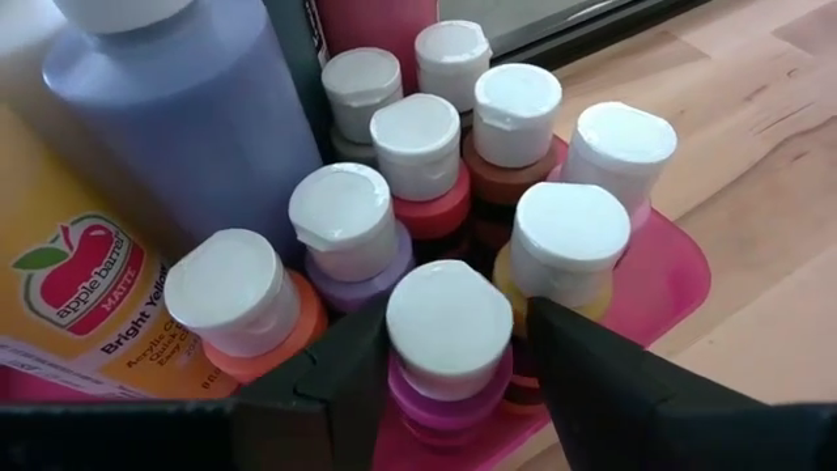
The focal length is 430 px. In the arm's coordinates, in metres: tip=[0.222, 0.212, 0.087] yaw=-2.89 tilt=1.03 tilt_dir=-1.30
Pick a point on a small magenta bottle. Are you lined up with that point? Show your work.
Small magenta bottle: pixel (447, 381)
Going straight down, the gripper lands at: (461, 313)
Gap right in the picture ≈ -0.005 m
Gap up in the picture ≈ -0.022 m
Picture right, in the arm's axes = (cos(yaw), sin(yaw)) = (cos(-2.89), sin(-2.89)) = (-0.969, -0.249)
Picture up, in the arm's axes = (-sin(yaw), cos(yaw)) = (0.249, -0.969)
Move = gap right × picture right + gap up × picture up = -0.005 × (-0.969, -0.249) + (-0.022) × (0.249, -0.969) = (-0.001, 0.023) m
Goal = tip + move = (0.222, 0.212) + (-0.001, 0.023) = (0.221, 0.235) m
Distance to move = √((-0.001)² + 0.023²) = 0.023 m
Lined up (within 0.02 m)? 0.023 ≥ 0.02, so no
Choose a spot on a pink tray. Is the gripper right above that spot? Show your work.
Pink tray: pixel (670, 278)
Going straight down, the gripper lands at: (461, 313)
Gap right in the picture ≈ 0.070 m
Gap up in the picture ≈ 0.022 m
Picture right, in the arm's axes = (cos(yaw), sin(yaw)) = (cos(-2.89), sin(-2.89)) = (-0.969, -0.249)
Picture up, in the arm's axes = (-sin(yaw), cos(yaw)) = (0.249, -0.969)
Move = gap right × picture right + gap up × picture up = 0.070 × (-0.969, -0.249) + 0.022 × (0.249, -0.969) = (-0.062, -0.039) m
Goal = tip + move = (0.222, 0.212) + (-0.062, -0.039) = (0.160, 0.173) m
Distance to move = √((-0.062)² + (-0.039)²) = 0.073 m
Lined up (within 0.02 m)? 0.073 ≥ 0.02, so no
